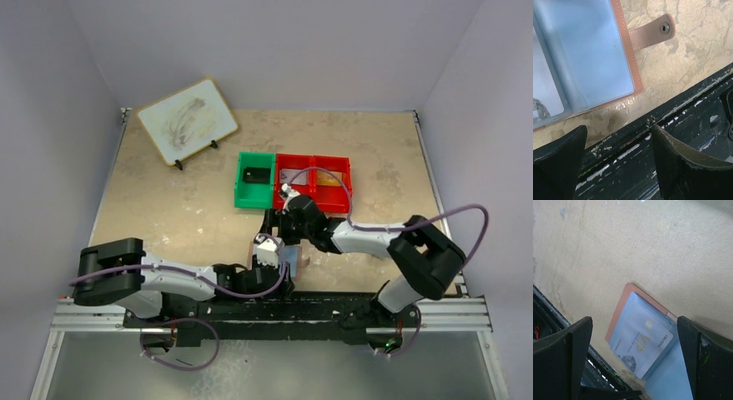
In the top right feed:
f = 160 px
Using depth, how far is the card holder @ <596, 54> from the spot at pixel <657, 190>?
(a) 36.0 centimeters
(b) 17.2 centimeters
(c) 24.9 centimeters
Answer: b
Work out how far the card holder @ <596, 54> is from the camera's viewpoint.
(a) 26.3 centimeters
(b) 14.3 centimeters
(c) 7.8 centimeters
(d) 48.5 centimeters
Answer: b
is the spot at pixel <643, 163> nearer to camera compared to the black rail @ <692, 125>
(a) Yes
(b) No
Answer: a
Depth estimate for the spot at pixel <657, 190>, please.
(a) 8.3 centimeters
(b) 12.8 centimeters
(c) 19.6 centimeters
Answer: c
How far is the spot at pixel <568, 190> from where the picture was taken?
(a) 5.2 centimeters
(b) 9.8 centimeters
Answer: b
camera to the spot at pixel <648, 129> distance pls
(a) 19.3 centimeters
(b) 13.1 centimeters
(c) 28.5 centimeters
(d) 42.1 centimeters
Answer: a
